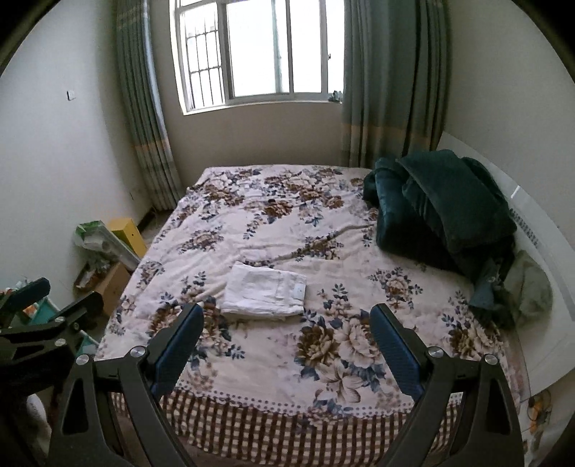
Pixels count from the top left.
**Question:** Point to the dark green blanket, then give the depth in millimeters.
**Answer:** (442, 208), 744 millimeters

